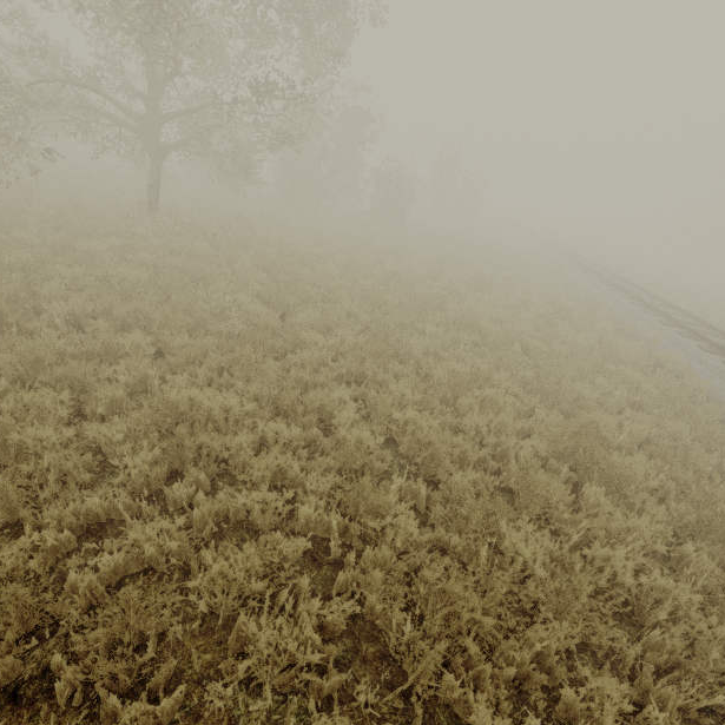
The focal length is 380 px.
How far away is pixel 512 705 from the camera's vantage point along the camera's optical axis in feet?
9.31

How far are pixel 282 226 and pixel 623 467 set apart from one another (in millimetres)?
14920

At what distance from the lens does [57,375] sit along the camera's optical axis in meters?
4.67

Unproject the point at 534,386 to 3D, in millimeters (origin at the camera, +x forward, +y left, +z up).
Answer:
(7130, -3250, -447)

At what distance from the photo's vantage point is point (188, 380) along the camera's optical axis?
5.64m

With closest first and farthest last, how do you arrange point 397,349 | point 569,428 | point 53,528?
point 53,528, point 569,428, point 397,349

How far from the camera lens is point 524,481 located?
4641mm

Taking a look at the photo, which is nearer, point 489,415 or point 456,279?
point 489,415

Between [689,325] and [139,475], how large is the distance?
52.7 feet

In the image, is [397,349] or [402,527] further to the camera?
[397,349]

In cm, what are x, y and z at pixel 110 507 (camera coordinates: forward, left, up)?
(361, 244, -140)

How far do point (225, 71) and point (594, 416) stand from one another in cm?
1759

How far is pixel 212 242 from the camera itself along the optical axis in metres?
12.6

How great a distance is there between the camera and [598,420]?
250 inches

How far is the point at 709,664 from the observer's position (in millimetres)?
3378

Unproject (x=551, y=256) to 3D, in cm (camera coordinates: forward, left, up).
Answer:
(2624, -1304, 733)

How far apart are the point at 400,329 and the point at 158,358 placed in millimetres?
4885

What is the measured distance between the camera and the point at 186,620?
3021mm

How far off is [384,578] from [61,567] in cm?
273

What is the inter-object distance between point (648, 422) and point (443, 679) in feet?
19.1

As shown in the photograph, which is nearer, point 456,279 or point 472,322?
point 472,322

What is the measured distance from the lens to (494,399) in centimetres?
619

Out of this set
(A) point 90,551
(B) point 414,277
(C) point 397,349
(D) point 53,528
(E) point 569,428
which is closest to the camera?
(D) point 53,528
